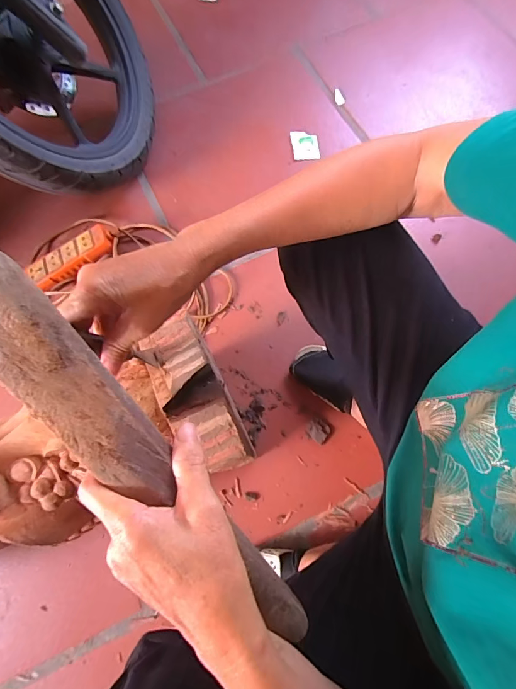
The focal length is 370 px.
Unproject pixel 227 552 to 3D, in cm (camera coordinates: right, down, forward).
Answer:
(-1.8, 12.3, 21.8)

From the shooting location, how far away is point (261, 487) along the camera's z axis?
63.7 centimetres

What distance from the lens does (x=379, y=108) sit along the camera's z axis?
917 millimetres

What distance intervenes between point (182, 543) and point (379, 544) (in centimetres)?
32.1

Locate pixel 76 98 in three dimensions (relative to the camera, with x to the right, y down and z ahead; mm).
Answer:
(-398, -539, 803)

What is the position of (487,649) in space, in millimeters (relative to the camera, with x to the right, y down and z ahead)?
(130, 172, 208)

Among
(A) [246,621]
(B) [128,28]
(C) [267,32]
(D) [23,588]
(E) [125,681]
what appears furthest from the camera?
(C) [267,32]

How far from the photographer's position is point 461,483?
0.286 m

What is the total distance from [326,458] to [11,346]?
1.803 feet

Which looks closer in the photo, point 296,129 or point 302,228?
point 302,228

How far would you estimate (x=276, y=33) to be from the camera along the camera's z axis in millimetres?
1012

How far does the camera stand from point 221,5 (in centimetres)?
104.1

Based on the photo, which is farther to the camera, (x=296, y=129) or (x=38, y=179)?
(x=296, y=129)

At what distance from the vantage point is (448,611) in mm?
247

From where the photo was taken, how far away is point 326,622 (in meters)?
0.379

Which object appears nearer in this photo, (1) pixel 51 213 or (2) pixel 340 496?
(2) pixel 340 496

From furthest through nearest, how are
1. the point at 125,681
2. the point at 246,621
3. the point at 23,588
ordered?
the point at 23,588 → the point at 125,681 → the point at 246,621

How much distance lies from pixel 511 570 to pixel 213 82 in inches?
43.40

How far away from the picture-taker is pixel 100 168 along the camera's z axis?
0.718m

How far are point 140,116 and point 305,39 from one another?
522mm

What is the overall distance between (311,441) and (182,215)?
0.566 m

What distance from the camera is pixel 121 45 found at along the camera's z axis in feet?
2.599

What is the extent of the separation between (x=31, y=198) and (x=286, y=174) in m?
0.574
